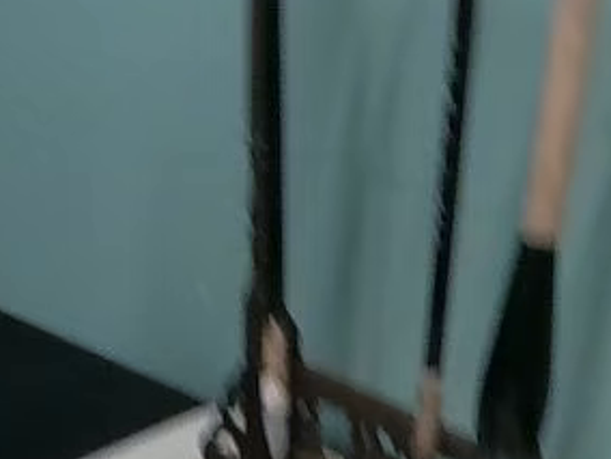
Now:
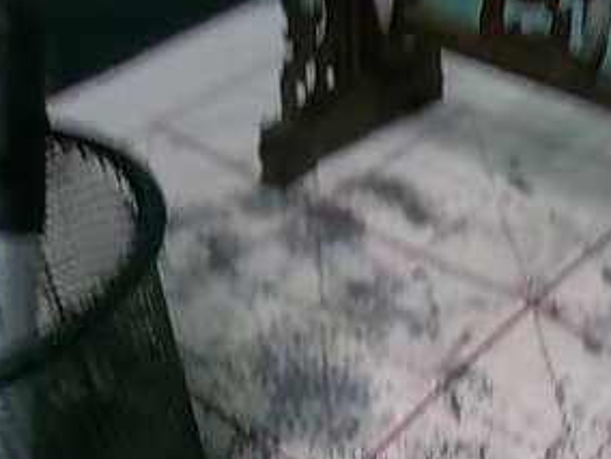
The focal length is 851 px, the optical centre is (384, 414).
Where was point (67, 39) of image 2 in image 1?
[43, 433]
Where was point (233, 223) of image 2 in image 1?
out of view
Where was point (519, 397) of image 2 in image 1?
out of view
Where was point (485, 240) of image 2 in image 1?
out of view
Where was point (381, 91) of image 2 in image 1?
out of view
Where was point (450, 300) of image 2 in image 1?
out of view
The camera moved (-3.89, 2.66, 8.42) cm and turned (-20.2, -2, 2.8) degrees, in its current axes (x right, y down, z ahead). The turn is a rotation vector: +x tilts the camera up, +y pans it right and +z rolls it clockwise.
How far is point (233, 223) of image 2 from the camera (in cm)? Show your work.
In image 1: out of view, so can't triangulate
Depth ≈ 32.0 cm
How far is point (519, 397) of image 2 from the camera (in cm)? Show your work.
In image 1: out of view, so can't triangulate
Depth ≈ 25.9 cm
